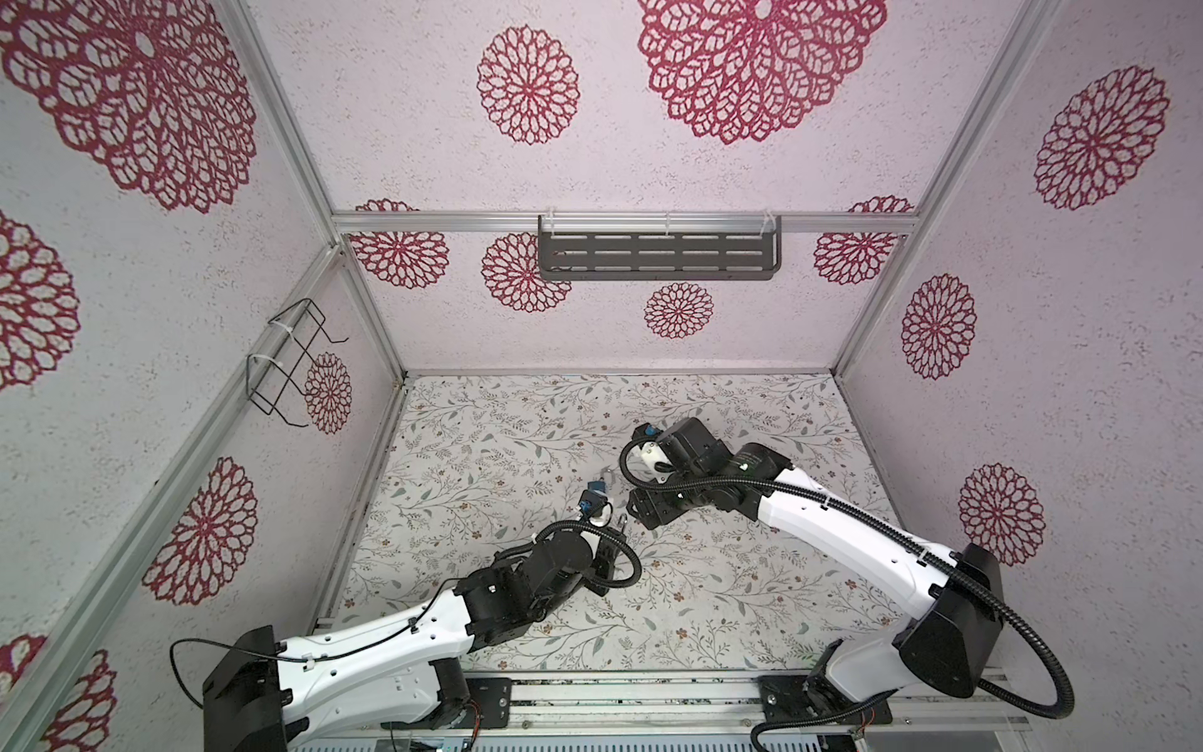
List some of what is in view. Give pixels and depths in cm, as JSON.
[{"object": "aluminium base rail", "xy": [706, 703], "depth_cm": 76.6}]
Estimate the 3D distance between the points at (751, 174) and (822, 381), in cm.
57.8
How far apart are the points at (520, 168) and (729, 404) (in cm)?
70.8
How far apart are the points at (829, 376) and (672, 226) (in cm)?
61.7
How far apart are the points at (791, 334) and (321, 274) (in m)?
1.078
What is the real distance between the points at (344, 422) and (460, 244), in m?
0.468
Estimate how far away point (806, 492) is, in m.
0.511
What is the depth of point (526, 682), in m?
0.785
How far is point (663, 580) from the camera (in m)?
0.886
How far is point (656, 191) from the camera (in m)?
0.919
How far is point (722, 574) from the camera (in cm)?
89.3
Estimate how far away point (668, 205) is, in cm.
94.3
